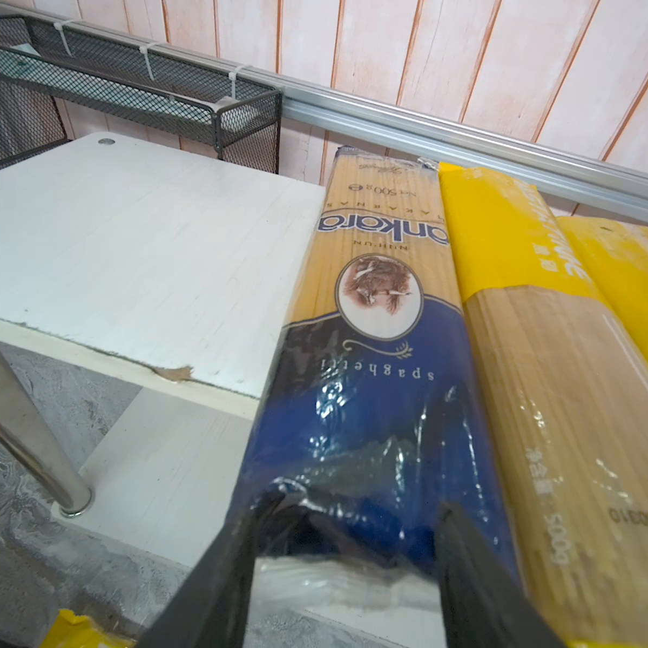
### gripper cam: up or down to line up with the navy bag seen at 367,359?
up

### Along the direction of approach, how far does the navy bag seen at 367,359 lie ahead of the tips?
approximately 5.2 centimeters

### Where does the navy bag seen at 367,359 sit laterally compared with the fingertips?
1.2 centimeters to the right

